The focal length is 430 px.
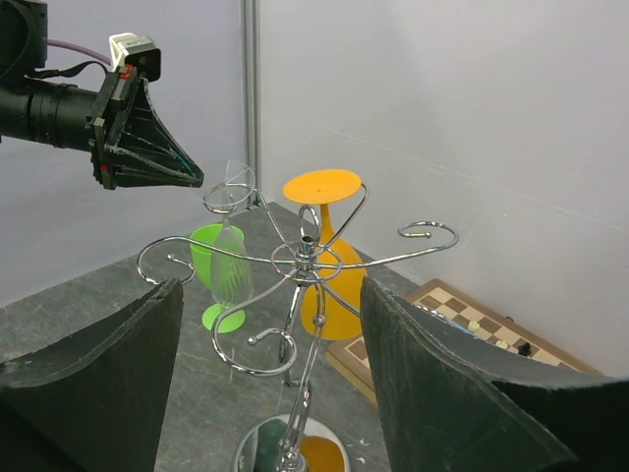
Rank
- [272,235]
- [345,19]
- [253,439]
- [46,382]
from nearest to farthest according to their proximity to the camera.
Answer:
[46,382], [253,439], [345,19], [272,235]

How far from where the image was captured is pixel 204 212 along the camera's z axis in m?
1.058

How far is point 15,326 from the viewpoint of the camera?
0.673m

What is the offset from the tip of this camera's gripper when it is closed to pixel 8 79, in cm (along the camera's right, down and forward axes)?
(-24.0, -14.9, 18.0)

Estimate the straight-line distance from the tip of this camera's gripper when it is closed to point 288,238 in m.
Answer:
0.808

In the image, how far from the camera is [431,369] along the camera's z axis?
84mm

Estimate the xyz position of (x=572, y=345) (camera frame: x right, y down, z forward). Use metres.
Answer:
(0.395, 0.169, 0.690)

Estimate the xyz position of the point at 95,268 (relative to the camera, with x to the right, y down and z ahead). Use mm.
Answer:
(-486, 73, 898)

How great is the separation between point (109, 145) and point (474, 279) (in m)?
0.641

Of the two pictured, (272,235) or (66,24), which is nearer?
(66,24)

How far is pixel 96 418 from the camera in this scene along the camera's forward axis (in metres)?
0.074

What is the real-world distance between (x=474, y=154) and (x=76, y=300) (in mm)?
732

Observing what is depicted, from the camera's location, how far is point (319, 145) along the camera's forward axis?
0.918m

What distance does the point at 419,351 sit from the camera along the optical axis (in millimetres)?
92

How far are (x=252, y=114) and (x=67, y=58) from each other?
42.3 cm

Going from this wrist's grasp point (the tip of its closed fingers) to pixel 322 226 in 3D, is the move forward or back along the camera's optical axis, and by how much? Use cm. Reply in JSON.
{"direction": "forward", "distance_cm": 26.9}

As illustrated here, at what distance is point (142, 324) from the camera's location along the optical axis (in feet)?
0.328

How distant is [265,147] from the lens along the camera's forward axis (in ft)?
3.435

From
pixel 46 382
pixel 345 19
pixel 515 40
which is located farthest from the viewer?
pixel 345 19

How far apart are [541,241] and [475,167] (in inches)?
5.81

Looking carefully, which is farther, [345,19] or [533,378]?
[345,19]

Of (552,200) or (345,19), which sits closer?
(552,200)

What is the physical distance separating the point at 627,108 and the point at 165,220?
2.807 ft

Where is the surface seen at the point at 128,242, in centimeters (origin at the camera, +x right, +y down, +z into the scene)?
(-42.5, 1.5, 93.0)

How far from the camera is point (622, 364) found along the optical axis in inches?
25.56

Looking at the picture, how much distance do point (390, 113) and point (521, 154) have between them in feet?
0.757

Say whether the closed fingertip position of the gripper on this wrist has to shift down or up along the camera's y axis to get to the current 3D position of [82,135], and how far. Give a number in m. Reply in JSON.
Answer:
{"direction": "up", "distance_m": 0.107}
